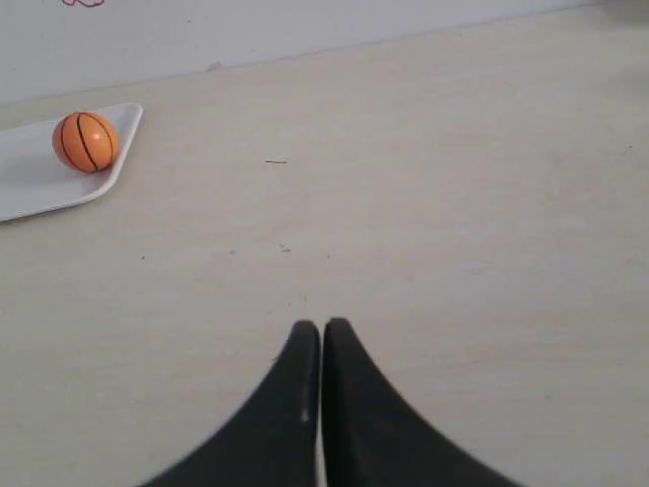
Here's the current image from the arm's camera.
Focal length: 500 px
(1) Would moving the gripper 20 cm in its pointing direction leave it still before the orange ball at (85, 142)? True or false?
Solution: true
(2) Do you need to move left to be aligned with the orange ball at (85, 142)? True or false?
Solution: true
